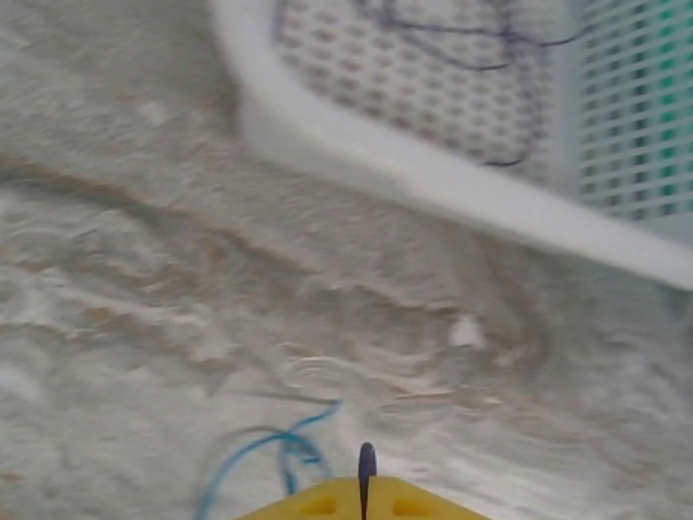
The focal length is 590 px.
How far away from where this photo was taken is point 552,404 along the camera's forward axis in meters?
0.317

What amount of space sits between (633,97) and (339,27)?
167 mm

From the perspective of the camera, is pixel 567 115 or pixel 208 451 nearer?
pixel 208 451

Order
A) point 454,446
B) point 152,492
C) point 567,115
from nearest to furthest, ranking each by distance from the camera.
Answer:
point 152,492, point 454,446, point 567,115

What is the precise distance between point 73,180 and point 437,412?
0.617ft

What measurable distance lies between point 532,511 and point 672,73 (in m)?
0.242

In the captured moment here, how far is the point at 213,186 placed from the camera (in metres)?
0.250

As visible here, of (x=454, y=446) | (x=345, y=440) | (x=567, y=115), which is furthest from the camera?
(x=567, y=115)

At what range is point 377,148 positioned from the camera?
0.535ft

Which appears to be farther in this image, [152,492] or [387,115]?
[387,115]

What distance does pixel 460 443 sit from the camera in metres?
0.284

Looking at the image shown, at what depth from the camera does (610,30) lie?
348mm

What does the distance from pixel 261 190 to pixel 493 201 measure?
0.114m

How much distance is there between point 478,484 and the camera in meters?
0.284

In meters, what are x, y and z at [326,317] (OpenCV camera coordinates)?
(-0.009, 0.026, 0.263)

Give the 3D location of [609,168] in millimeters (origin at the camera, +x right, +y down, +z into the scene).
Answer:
(144, -50, 324)

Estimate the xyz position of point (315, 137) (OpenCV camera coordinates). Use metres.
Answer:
(-0.008, -0.032, 0.156)

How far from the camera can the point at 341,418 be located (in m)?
0.256

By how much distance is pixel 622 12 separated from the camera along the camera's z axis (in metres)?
0.346

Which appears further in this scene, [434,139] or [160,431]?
[434,139]

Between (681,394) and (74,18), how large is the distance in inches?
15.52

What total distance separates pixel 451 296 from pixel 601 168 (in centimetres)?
11.7

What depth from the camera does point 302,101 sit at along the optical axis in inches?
6.08
